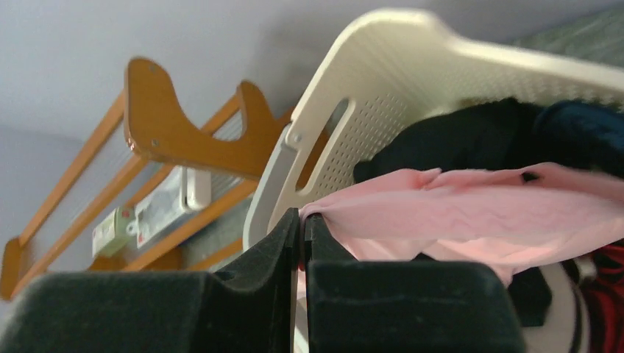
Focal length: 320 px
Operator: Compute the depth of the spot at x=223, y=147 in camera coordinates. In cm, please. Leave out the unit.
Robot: 33.1
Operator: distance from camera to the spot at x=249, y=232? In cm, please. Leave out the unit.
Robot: 31.5
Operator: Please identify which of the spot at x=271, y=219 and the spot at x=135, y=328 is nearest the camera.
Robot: spot at x=135, y=328
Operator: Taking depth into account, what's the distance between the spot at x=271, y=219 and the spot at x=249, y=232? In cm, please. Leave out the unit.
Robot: 2.8
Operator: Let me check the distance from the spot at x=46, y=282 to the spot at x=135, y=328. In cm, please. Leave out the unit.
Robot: 1.2
